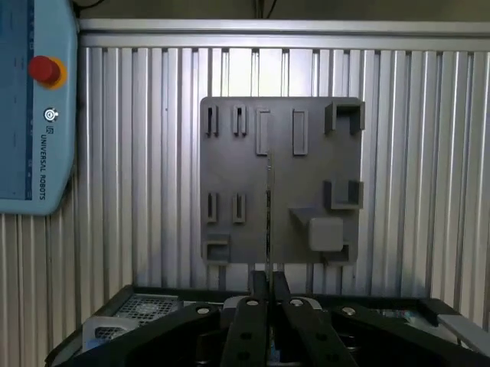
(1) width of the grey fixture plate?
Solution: It's about 198mm across.
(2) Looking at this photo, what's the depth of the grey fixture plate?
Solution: That's 381mm.
